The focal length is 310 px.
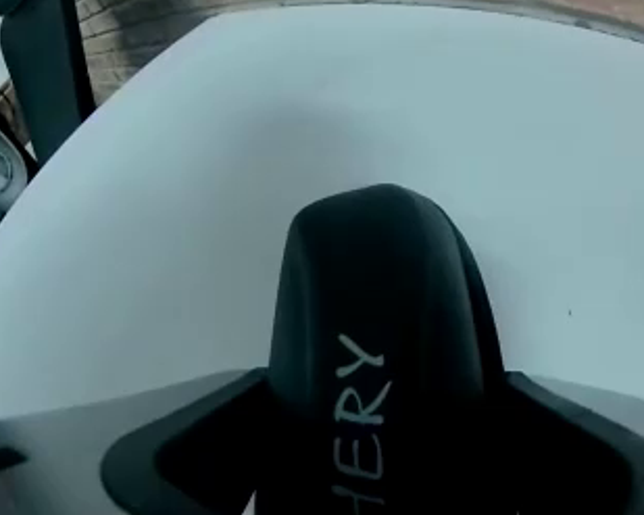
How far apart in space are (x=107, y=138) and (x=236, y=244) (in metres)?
0.264

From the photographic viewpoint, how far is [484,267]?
0.128 meters

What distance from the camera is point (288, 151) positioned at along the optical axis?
20.3 centimetres

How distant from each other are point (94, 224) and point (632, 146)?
39.2 centimetres

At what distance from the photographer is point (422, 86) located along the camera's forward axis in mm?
196

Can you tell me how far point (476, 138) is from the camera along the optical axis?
161 millimetres

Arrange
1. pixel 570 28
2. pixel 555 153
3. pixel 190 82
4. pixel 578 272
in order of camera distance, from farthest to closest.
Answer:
pixel 190 82
pixel 570 28
pixel 555 153
pixel 578 272

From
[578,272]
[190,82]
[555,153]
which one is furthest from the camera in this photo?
[190,82]

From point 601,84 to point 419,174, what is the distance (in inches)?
6.41

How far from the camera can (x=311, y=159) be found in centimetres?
19.3

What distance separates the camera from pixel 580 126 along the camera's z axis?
0.142m

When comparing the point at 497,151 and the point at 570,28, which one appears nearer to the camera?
the point at 497,151

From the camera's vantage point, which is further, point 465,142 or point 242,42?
point 242,42

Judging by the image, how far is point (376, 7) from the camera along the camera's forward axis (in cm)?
28.2

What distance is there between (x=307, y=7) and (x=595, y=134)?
0.368 m

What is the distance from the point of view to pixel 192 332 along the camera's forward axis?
16.2 centimetres

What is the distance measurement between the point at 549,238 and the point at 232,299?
0.523 ft

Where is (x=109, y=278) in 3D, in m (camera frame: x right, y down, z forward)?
(-0.146, 0.016, 0.204)

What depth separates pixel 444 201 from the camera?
150 millimetres

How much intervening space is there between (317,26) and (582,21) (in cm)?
27.0

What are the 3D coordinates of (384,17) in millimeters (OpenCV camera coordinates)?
(55, -245, 265)

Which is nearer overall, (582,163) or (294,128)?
(582,163)

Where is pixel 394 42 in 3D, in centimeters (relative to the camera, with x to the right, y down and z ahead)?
(5.8, -18.9, 23.5)
